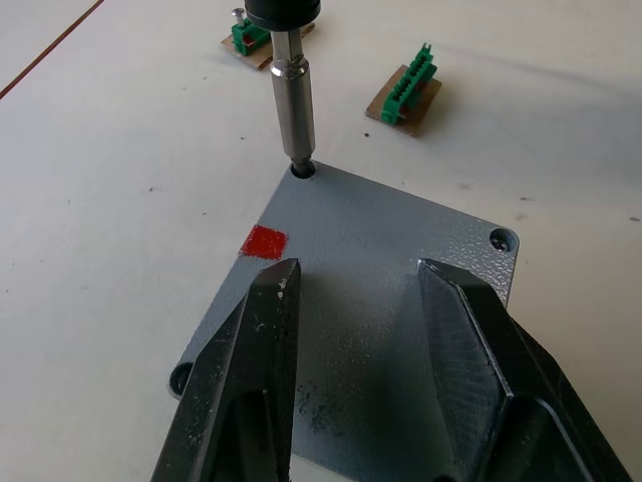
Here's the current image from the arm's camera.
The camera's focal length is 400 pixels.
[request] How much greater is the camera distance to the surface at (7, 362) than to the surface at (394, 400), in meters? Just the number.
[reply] 0.055
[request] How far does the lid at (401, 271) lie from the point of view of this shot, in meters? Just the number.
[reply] 0.102
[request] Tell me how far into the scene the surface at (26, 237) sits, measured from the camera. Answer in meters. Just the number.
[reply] 0.167
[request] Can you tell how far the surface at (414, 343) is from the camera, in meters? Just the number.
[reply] 0.094
